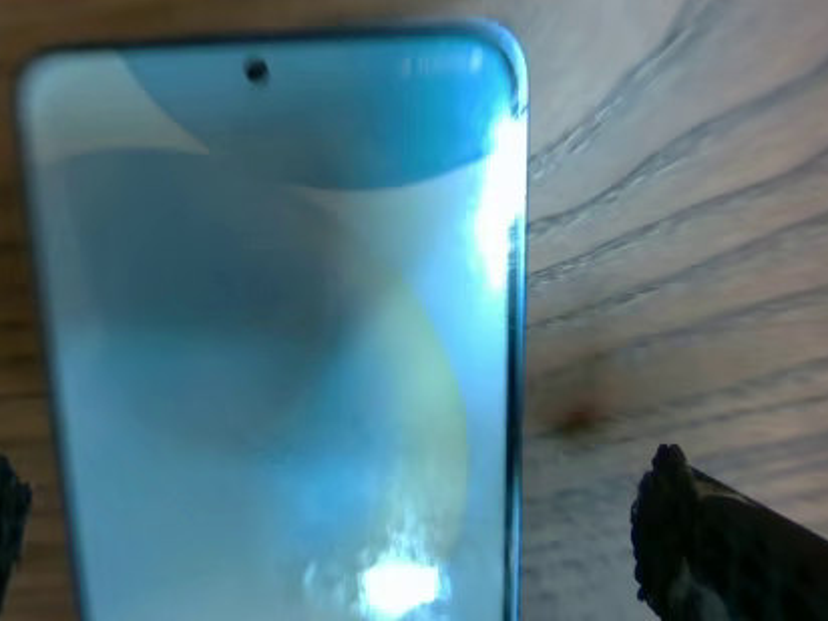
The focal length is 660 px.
end-effector offset to the phone at [278, 175] (centimeters; count right and up and forward as positive)	(-1, 4, 2)
